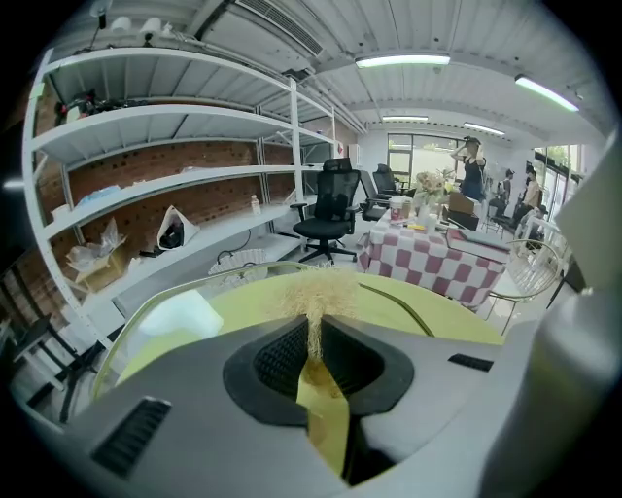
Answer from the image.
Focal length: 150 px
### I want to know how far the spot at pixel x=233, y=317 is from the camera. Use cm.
20.7cm

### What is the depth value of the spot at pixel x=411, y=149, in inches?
160.0in

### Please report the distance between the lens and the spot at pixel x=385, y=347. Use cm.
5.8cm

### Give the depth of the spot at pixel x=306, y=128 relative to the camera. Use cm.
221.7cm

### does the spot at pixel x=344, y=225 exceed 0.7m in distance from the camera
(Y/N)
Y

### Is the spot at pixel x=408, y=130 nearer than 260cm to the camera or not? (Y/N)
N

